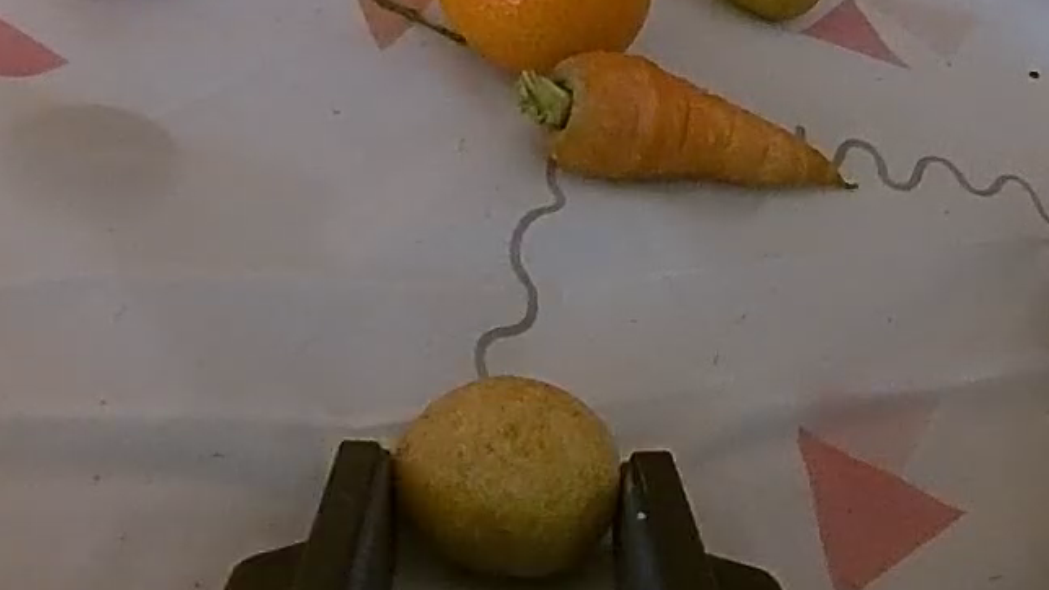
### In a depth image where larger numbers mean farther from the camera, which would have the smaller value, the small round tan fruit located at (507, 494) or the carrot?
The small round tan fruit

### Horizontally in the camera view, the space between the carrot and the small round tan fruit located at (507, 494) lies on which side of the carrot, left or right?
Left

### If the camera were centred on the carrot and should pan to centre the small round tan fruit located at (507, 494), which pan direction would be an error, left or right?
Right

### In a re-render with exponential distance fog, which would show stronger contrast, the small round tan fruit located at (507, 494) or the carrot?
The small round tan fruit

